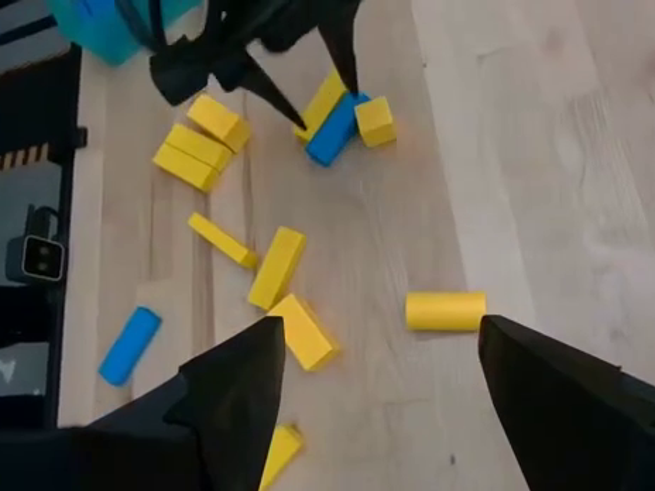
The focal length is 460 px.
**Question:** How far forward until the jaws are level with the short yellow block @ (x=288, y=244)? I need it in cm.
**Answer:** 29.4

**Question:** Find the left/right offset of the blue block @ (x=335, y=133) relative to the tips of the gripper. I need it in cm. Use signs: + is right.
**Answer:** -1.8

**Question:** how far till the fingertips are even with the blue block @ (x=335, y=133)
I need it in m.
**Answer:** 0.346

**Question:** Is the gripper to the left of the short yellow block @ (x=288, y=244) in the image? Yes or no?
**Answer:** no

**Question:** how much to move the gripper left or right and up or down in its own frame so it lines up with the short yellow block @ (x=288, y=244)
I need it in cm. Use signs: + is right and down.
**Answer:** -5.9, 8.0

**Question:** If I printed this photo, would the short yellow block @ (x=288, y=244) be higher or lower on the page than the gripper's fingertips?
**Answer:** higher

